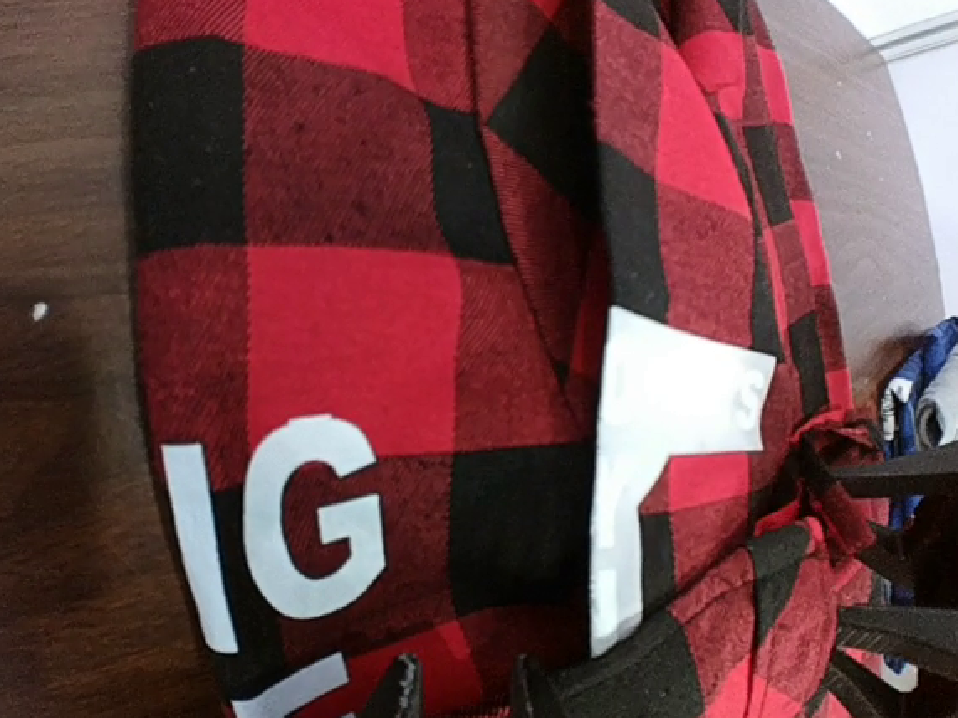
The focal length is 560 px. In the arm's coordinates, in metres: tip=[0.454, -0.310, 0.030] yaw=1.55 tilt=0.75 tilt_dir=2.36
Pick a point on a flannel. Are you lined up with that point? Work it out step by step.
Flannel: at (346, 321)
Going straight down, the gripper lands at: (429, 656)
Gap right in the image ≈ -0.020 m
Gap up in the image ≈ 0.064 m
Image right, in the arm's axes = (cos(yaw), sin(yaw)) = (cos(1.55), sin(1.55)) = (0.021, 1.000)
Image up, in the arm's axes = (-sin(yaw), cos(yaw)) = (-1.000, 0.021)
Move = gap right × image right + gap up × image up = -0.020 × (0.021, 1.000) + 0.064 × (-1.000, 0.021) = (-0.064, -0.019) m
Goal = tip + move = (0.454, -0.310) + (-0.064, -0.019) = (0.390, -0.329) m
Distance to move = √((-0.064)² + (-0.019)²) = 0.067 m
Lined up (within 0.02 m)? 0.067 ≥ 0.02, so no
